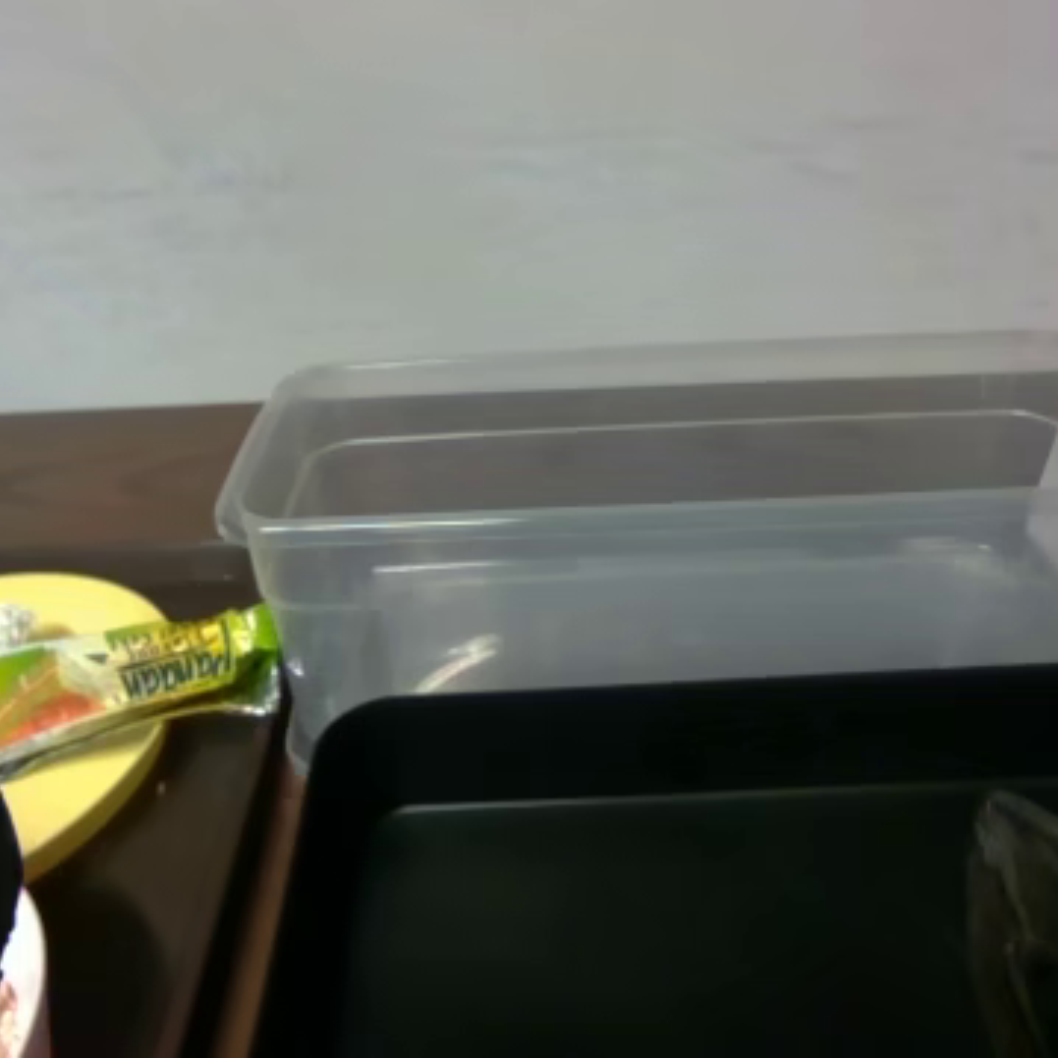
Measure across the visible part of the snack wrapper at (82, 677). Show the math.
True size ≈ 3.6 cm
Endpoints: (72, 637), (97, 734)
Size in the image = √((97 - 72)² + (734 - 637)²) = 100 px
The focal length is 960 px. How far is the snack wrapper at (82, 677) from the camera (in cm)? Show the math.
Depth = focal length × true size / size in the image = 960 × 3.6 / 100 = 34.6 cm
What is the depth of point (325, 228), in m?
0.574
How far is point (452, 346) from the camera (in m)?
0.606
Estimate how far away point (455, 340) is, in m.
0.604
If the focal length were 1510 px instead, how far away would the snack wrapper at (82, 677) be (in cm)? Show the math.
Depth = focal length × true size / size in the image = 1510 × 3.6 / 100 = 54.4 cm
